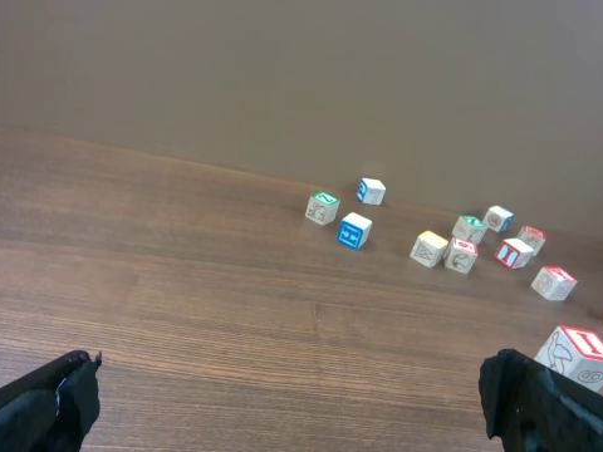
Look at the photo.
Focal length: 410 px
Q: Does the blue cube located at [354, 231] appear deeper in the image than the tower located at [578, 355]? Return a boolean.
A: true
